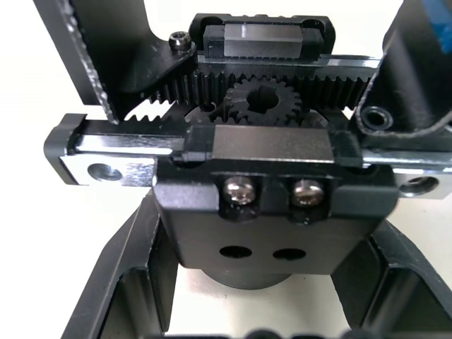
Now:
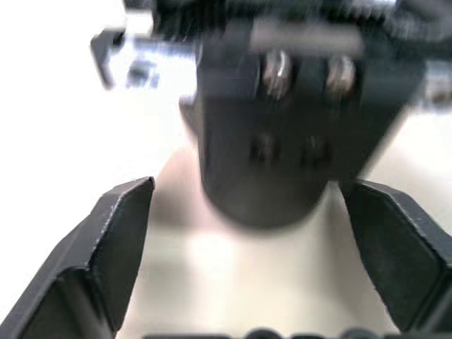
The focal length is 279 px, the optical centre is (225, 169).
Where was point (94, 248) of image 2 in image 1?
on the gripper
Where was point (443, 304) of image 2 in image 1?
on the gripper
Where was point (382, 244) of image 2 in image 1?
on the gripper
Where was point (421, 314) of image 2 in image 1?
on the gripper
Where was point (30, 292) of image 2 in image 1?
on the gripper
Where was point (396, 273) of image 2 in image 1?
on the gripper
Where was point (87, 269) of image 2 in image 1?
on the gripper
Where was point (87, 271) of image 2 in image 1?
on the gripper
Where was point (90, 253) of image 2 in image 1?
on the gripper
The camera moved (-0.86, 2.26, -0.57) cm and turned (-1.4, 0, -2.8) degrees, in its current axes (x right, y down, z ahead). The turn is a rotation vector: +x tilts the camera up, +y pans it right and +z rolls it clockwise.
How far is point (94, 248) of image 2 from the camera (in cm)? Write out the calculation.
In image 1: it moves with the camera, so can't triangulate
Depth by eye ≈ 6.0 cm
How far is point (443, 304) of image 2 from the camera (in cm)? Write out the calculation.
In image 1: it moves with the camera, so can't triangulate
Depth by eye ≈ 5.7 cm
